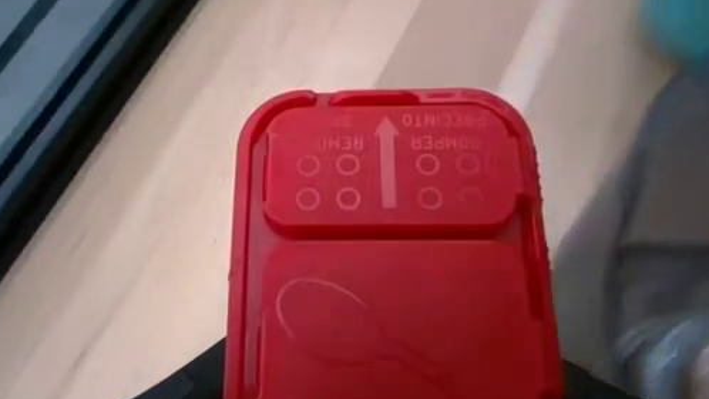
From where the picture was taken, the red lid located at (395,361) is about 6 cm away.
